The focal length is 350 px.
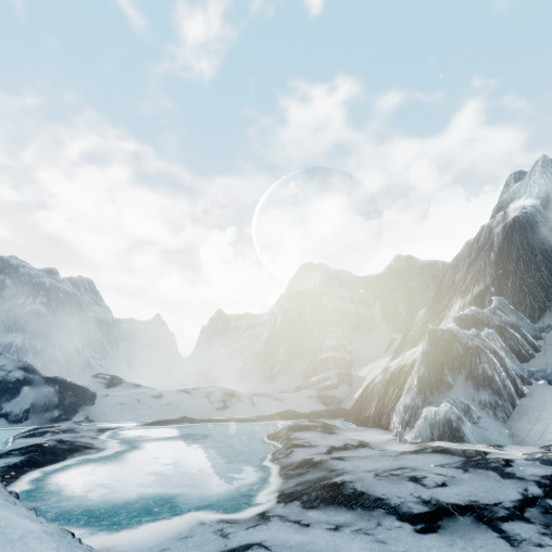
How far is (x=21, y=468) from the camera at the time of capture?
14653mm

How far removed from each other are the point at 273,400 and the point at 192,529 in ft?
109

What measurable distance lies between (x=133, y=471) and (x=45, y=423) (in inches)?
732

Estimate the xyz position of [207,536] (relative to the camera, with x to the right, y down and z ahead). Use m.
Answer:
(-1.70, 6.45, 8.35)

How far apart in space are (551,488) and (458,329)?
61.7 feet

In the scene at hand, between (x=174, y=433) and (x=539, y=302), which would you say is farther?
(x=539, y=302)

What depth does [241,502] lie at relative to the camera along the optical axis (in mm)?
11633

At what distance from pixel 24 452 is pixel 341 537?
1617cm

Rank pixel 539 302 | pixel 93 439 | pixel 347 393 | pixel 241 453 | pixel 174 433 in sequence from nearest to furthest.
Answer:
pixel 241 453
pixel 93 439
pixel 174 433
pixel 539 302
pixel 347 393

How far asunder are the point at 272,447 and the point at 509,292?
98.9 ft

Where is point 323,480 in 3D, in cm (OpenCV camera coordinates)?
(160, 692, 1141)

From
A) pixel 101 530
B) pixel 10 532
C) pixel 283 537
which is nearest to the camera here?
pixel 10 532

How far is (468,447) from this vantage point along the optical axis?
52.7ft

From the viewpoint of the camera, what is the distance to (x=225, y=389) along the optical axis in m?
40.9

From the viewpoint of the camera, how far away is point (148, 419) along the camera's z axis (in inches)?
1263

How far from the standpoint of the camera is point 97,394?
34535 millimetres

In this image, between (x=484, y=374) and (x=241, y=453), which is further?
(x=484, y=374)

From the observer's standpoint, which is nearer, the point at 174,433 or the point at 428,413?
the point at 428,413

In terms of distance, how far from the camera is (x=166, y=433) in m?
26.6

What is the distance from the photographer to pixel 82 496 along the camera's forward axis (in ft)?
41.0

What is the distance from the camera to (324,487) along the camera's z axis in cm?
1072

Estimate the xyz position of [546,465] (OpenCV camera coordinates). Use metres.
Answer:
(8.72, 6.15, 10.93)

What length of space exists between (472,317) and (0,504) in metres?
34.0
